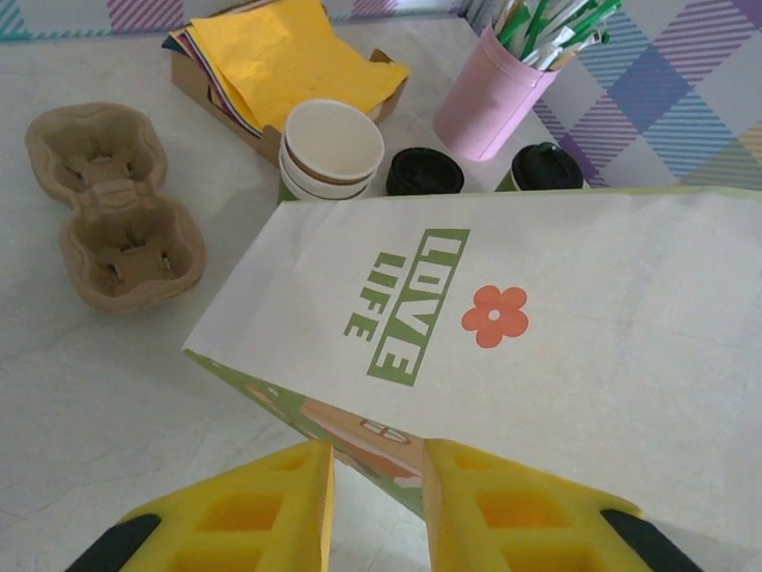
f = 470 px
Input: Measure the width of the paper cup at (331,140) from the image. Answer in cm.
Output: 8.5 cm
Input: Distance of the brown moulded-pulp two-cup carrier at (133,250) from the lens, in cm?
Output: 43.3 cm
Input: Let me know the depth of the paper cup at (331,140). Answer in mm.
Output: 401 mm
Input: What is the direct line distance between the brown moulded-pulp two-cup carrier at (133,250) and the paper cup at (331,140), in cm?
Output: 21.1 cm
